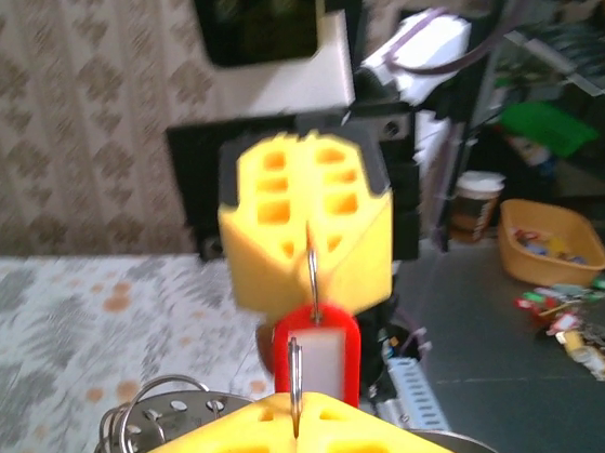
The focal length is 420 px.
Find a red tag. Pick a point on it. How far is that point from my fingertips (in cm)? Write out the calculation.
Where the fingertips would meet: pixel (295, 414), depth ≈ 9.4 cm
Red tag: pixel (330, 343), depth ≈ 10.5 cm
Ahead = object depth - fingertip depth = 10.5 - 9.4 = 1.1 cm
Right of the fingertips ≈ 0.9 cm
Down from the fingertips ≈ -1.4 cm
Distance = √(ahead² + right² + down²) = √(1.1² + 0.9² + (-1.4)²) = 2.0 cm
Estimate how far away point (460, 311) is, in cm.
69.5
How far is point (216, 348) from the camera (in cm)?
59.7
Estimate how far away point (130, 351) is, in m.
0.582
